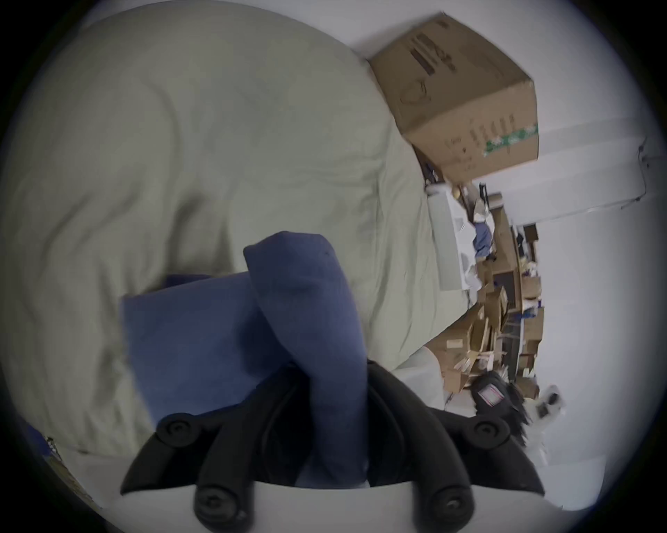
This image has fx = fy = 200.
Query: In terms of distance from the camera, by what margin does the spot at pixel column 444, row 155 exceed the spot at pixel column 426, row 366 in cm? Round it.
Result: Roughly 27 cm.
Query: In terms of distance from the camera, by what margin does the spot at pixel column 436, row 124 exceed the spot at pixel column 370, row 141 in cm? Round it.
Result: Roughly 8 cm.
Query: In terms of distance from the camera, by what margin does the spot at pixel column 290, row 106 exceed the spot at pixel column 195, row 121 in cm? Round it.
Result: Roughly 10 cm.
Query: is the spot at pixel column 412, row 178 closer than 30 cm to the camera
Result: No.
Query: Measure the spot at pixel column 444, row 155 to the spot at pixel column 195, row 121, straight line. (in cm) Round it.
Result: Roughly 78 cm.
